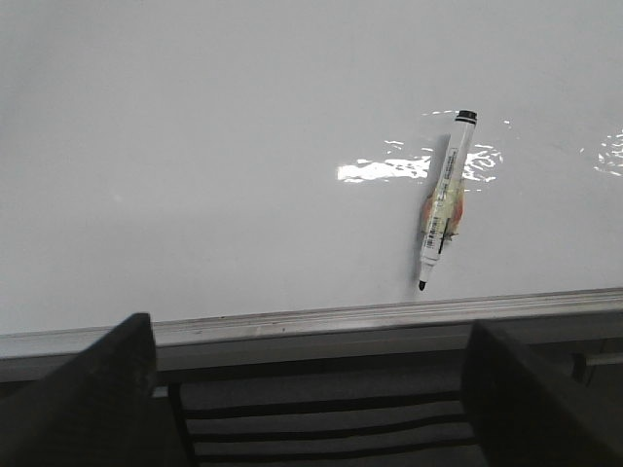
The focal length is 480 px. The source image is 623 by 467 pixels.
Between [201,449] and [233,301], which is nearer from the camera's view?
[233,301]

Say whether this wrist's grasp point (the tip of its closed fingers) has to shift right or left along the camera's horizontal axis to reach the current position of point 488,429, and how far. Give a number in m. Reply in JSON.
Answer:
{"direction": "right", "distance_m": 0.037}

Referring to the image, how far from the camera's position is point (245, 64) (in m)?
0.374

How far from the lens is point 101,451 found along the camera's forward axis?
8.8 centimetres

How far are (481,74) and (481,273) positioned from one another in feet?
0.511

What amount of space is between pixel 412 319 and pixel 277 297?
10.7cm

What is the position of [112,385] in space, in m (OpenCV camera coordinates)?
(-0.037, 0.032, 0.090)

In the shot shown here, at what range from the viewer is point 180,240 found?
37.6 centimetres

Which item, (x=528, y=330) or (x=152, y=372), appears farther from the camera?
(x=528, y=330)

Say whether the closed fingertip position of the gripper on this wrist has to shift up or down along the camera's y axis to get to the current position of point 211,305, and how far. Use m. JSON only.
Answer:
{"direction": "down", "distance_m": 0.039}

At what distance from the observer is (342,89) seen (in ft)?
1.228

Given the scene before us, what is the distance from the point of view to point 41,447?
0.219 ft

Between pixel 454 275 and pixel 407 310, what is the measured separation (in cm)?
4.6

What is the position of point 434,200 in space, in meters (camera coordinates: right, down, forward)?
(0.092, -0.010, 0.360)

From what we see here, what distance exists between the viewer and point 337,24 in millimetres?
373

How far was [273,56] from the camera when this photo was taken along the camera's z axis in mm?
374

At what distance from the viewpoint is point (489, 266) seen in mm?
381

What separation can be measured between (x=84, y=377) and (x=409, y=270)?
12.65 inches

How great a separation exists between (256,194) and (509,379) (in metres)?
0.298

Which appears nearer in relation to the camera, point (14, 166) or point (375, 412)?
point (14, 166)

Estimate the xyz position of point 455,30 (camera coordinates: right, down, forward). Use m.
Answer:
(0.110, -0.141, 0.373)

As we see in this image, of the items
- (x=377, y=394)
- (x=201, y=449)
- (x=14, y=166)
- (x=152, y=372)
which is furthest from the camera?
(x=201, y=449)

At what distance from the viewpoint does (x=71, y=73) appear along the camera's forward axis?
37.2 cm

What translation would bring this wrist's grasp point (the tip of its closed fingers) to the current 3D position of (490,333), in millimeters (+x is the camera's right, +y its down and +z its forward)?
(39, -7, -12)

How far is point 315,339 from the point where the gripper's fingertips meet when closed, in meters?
0.271

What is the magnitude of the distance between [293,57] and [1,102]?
0.226 m

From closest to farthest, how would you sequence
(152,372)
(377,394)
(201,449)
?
(152,372) → (377,394) → (201,449)
